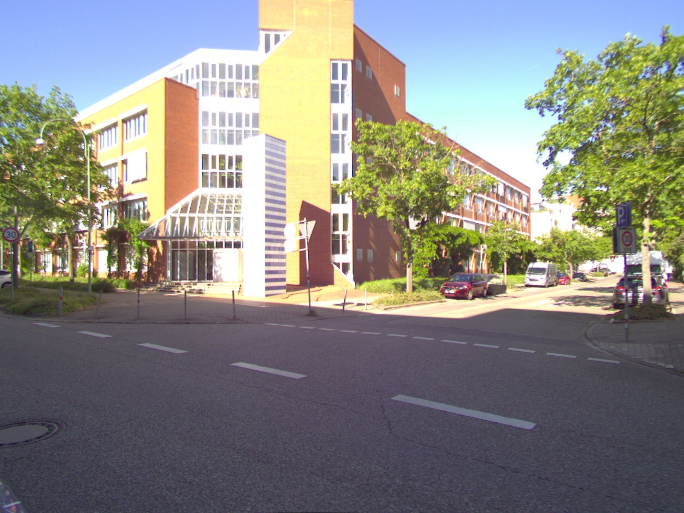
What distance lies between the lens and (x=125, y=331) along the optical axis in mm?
10910

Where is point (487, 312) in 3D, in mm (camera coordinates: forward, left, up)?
(17280, -5732, -2165)

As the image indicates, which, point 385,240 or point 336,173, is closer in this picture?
point 336,173

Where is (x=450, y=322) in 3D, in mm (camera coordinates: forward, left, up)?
(13764, -3408, -2034)

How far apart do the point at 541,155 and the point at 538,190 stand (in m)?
2.11

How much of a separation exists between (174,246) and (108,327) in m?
20.3

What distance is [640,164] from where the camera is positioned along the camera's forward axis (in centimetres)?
1363

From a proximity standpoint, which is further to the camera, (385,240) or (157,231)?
(385,240)

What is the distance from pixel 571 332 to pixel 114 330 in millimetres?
12211

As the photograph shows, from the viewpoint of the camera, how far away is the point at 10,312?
48.1 ft

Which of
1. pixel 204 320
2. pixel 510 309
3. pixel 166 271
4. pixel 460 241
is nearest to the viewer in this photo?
pixel 204 320

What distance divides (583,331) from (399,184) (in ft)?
30.9

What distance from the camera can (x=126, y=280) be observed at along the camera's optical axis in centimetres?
3346

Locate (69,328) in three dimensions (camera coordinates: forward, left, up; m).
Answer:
(11.35, 7.54, -1.93)

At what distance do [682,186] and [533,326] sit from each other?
241 inches

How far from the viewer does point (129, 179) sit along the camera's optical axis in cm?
3302

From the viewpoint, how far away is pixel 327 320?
47.9ft

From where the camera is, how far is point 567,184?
49.0 feet

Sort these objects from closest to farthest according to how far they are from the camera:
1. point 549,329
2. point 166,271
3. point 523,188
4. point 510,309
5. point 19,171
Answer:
point 549,329, point 510,309, point 19,171, point 166,271, point 523,188

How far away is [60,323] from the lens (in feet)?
40.8

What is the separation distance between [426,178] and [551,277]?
3075 cm

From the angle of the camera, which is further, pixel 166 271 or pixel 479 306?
pixel 166 271

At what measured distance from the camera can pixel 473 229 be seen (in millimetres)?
52310
